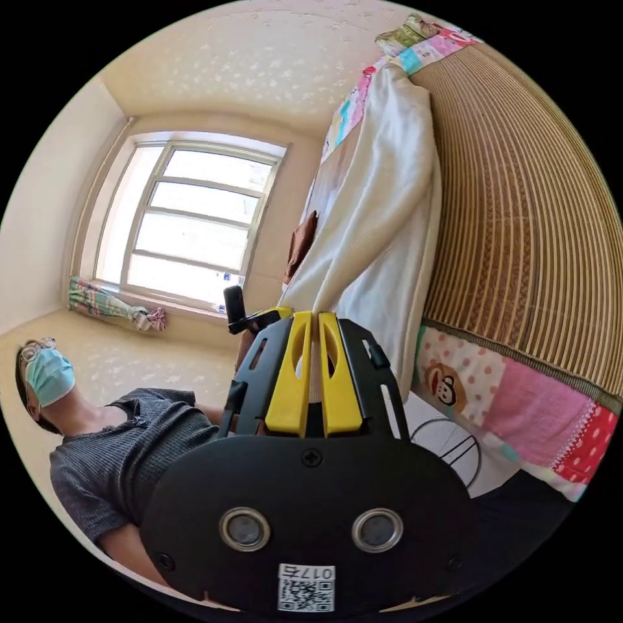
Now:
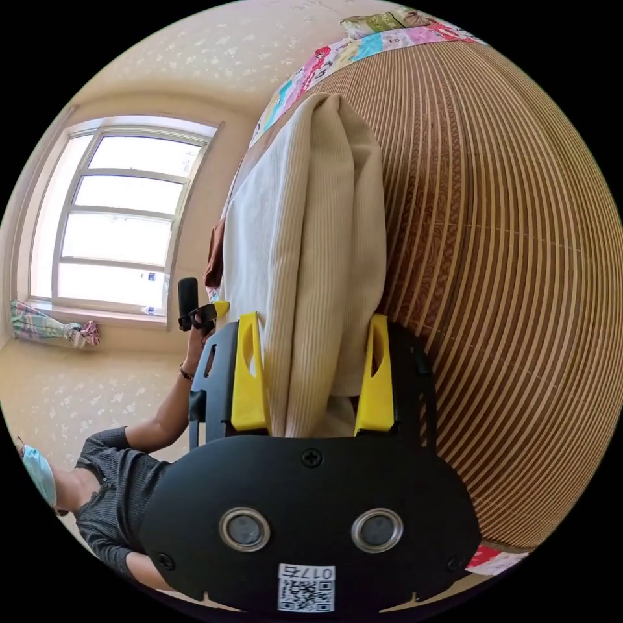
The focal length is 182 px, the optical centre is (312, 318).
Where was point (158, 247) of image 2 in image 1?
[234, 252]
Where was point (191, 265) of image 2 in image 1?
[265, 270]
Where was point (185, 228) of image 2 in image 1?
[261, 236]
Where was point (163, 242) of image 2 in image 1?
[240, 248]
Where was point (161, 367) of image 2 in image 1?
[224, 361]
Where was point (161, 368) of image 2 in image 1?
[224, 362]
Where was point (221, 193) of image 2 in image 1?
[296, 206]
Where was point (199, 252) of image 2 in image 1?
[275, 258]
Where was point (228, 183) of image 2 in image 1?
[301, 198]
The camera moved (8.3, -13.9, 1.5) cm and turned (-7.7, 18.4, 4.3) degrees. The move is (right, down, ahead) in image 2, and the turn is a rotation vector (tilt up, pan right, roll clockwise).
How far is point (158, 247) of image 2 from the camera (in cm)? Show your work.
Match in image 1: (234, 252)
Lens distortion: too large to triangulate
Depth ~ 121.2 cm
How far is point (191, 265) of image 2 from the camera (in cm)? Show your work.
Match in image 1: (265, 270)
Lens distortion: too large to triangulate
Depth ~ 129.1 cm
